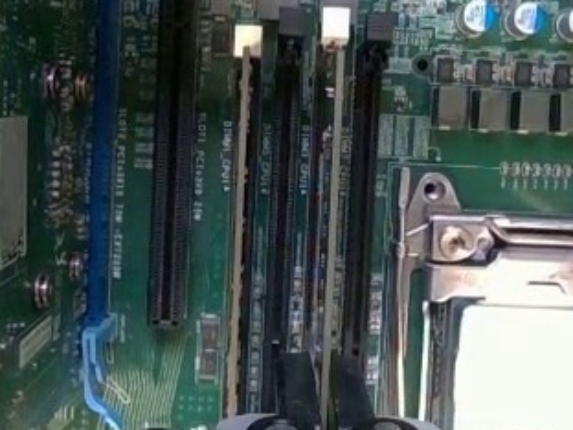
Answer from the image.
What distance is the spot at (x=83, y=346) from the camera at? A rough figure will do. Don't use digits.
eighteen centimetres

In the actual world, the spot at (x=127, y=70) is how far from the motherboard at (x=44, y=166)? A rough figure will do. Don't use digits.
five centimetres

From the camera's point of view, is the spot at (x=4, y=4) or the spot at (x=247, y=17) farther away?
the spot at (x=247, y=17)

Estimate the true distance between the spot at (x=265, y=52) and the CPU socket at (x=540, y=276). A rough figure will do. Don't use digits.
nine centimetres

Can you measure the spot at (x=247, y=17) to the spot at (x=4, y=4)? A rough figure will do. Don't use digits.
eight centimetres

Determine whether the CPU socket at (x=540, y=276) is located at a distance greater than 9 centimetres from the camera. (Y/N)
Y

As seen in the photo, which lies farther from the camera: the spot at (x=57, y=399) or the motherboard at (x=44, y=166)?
the spot at (x=57, y=399)

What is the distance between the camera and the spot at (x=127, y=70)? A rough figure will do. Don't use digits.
eighteen centimetres

